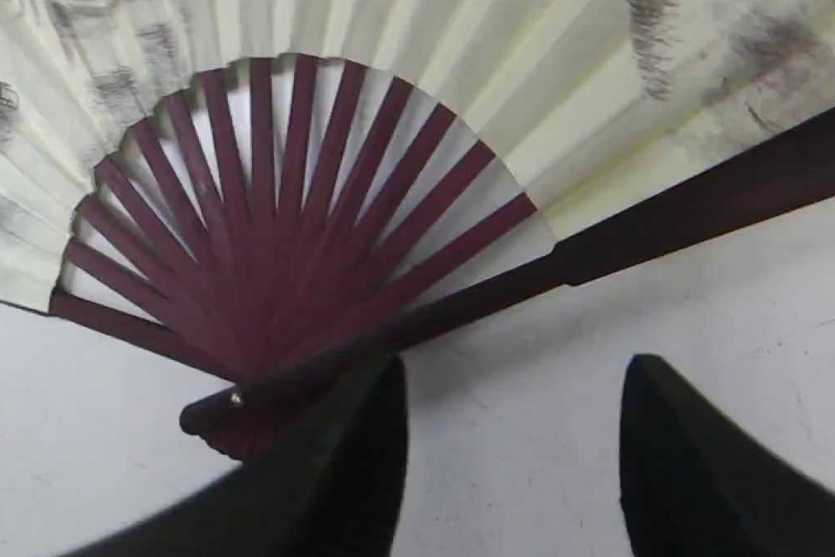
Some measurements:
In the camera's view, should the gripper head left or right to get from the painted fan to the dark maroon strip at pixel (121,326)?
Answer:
left
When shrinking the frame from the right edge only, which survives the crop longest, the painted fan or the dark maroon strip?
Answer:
the dark maroon strip
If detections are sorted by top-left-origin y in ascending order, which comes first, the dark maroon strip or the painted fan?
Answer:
the painted fan
